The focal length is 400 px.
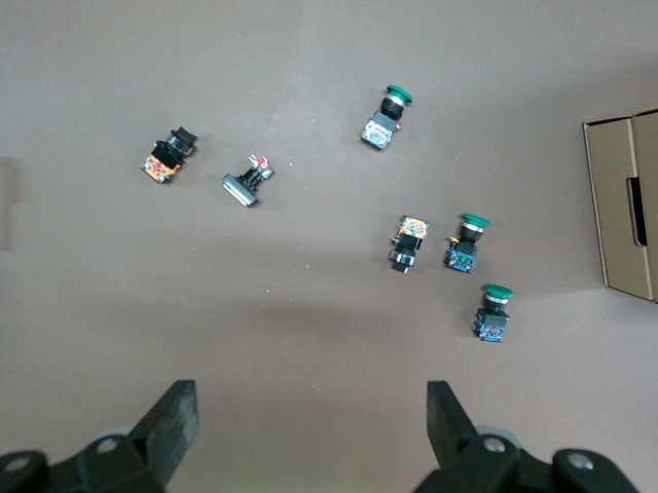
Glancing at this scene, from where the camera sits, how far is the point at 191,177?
0.541 m

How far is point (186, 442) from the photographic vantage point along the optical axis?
14.4 centimetres

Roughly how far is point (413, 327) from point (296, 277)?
0.606 feet

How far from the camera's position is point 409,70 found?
1.714 feet

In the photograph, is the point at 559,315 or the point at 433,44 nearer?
the point at 433,44

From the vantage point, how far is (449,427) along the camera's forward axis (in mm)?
116

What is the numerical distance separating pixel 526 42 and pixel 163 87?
0.482 m

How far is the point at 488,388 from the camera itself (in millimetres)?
597

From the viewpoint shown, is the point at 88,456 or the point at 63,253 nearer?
the point at 88,456

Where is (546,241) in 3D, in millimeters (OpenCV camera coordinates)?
(305, -9, 561)

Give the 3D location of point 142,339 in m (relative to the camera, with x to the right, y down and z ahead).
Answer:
(-0.276, 0.134, 0.578)

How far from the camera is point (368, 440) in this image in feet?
1.994

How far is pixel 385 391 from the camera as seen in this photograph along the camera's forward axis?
1.952 ft

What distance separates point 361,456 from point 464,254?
1.148 ft

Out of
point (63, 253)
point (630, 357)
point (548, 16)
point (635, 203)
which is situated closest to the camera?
point (635, 203)

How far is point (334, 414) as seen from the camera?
600mm

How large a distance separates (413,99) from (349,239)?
0.682ft

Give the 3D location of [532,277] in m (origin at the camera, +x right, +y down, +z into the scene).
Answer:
(0.288, 0.043, 0.570)

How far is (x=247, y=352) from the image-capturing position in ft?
1.911

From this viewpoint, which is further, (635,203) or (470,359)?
(470,359)

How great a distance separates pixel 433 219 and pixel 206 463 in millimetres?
506

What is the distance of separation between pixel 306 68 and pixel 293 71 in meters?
0.018

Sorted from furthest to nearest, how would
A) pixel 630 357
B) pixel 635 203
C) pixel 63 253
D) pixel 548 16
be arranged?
pixel 630 357, pixel 63 253, pixel 548 16, pixel 635 203
